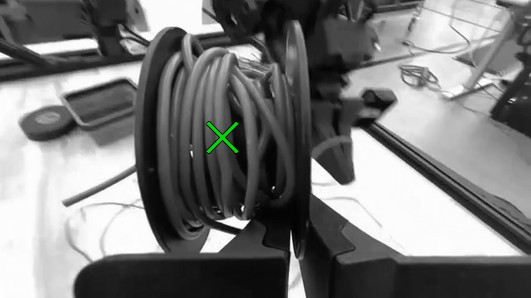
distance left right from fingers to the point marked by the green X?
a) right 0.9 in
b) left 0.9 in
b
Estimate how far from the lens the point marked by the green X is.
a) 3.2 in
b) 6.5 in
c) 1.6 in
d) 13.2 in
a
